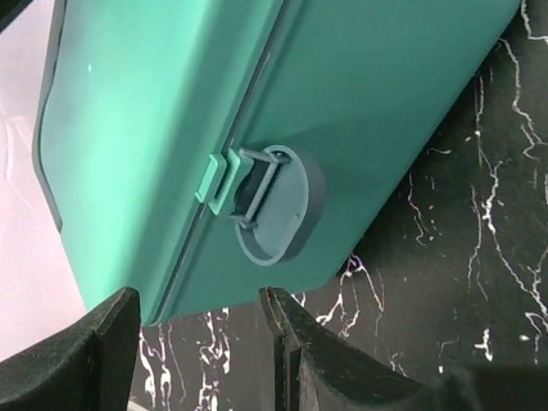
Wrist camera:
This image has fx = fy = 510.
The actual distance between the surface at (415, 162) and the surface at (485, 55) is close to 0.066 m.
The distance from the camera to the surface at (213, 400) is 0.454 m.
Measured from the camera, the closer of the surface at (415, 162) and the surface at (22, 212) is the surface at (415, 162).
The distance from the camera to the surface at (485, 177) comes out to 0.259 m.
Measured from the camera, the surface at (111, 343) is 0.106 m away.
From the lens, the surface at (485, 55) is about 0.241 m away.
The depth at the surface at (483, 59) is 0.240 m.
